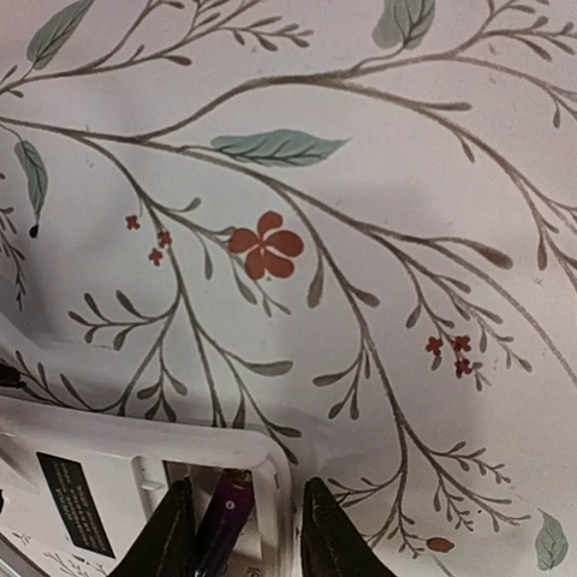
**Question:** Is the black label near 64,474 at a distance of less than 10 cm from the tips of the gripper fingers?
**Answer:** Yes

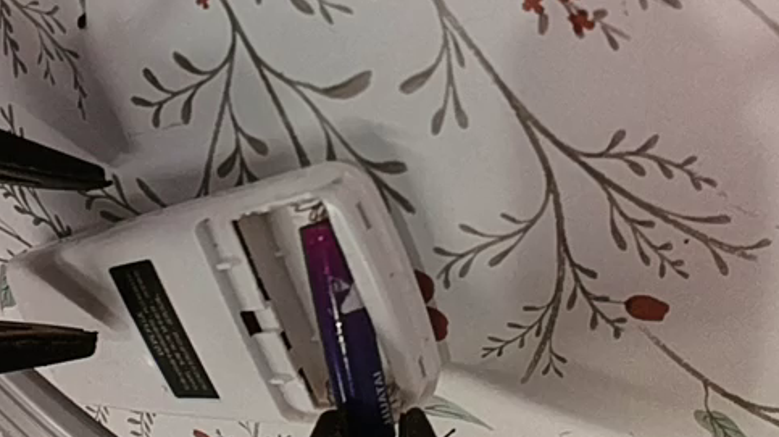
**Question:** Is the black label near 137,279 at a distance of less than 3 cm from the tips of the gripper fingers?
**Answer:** No

